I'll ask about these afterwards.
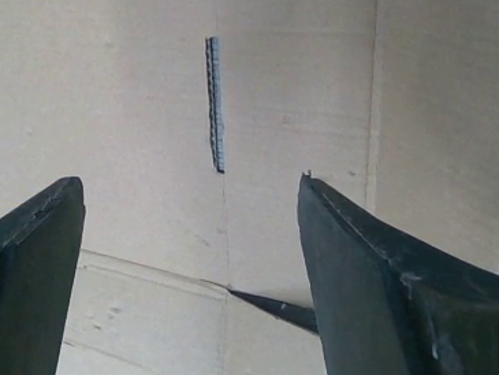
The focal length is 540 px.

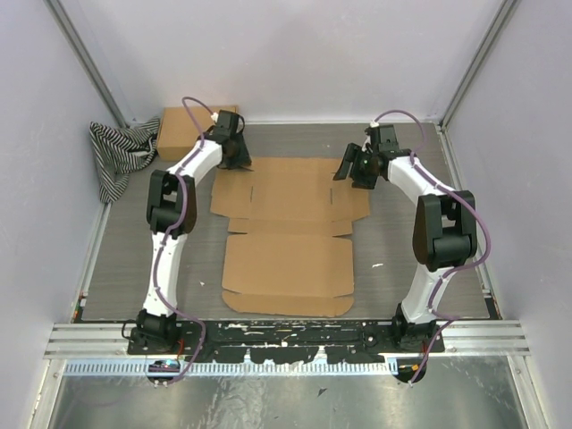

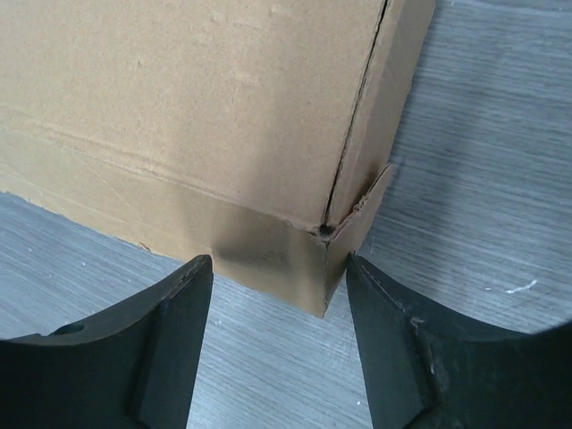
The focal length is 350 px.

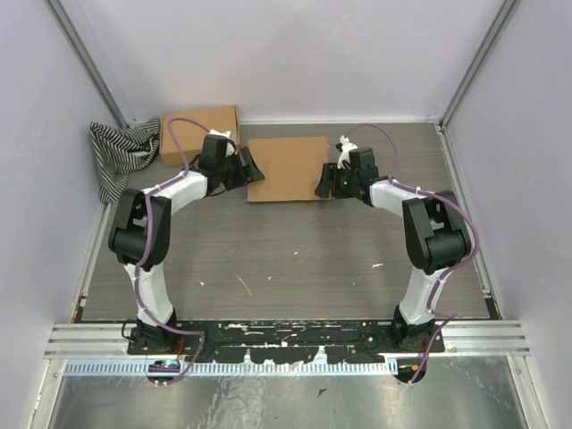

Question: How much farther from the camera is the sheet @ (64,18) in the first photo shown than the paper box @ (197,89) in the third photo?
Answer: 12.7 cm.

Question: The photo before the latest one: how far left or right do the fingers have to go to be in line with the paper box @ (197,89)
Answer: 2.7 cm to the left.

